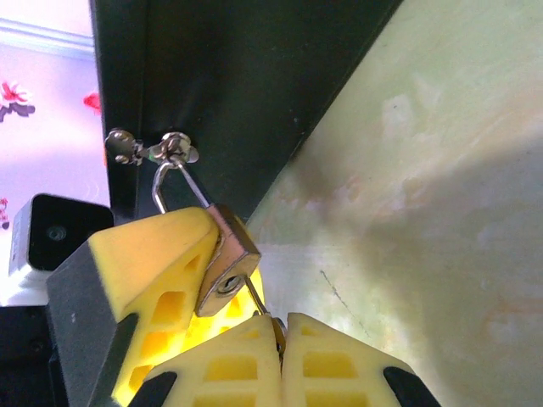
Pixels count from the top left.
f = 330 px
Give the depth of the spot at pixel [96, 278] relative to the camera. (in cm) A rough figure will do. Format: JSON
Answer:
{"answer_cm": 10}
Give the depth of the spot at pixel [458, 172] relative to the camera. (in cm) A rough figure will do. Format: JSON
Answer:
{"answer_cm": 8}
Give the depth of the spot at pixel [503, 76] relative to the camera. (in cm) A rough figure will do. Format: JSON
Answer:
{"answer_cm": 7}
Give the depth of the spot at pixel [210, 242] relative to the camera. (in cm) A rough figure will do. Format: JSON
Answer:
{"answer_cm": 10}
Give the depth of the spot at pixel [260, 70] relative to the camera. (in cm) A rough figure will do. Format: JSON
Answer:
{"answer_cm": 12}
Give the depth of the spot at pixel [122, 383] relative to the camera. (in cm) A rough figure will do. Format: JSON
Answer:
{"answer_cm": 9}
